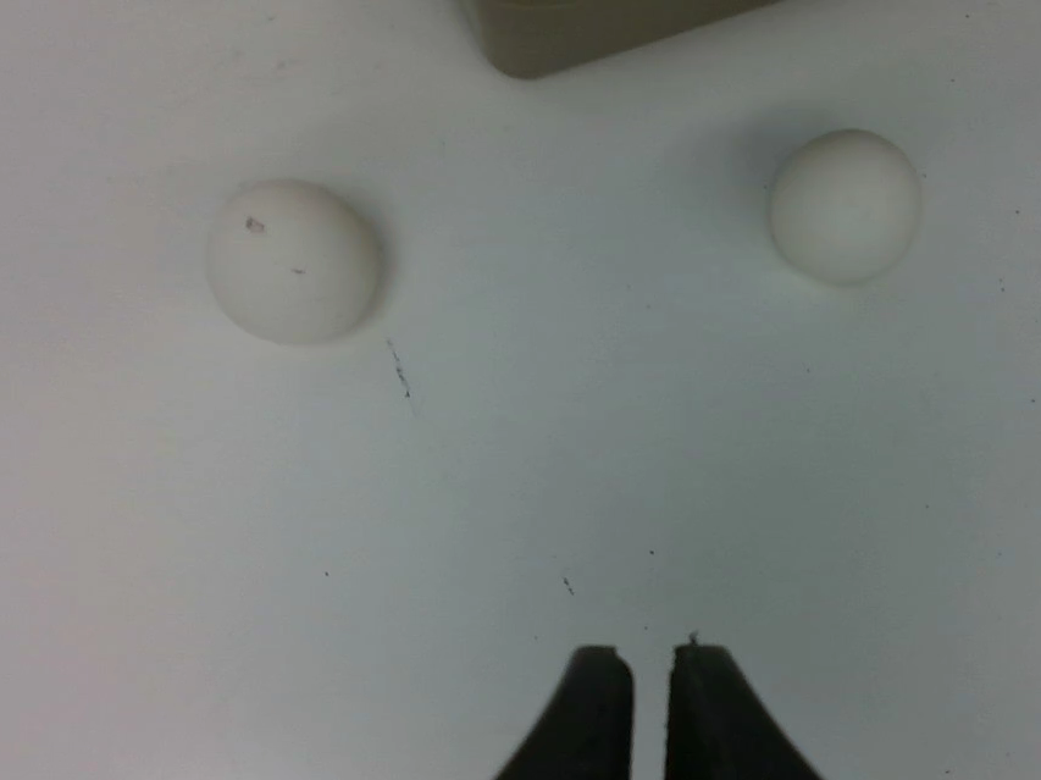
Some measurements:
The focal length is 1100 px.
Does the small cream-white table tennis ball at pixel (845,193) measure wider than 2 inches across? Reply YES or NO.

NO

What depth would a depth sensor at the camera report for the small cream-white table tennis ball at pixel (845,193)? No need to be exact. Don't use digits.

eleven inches

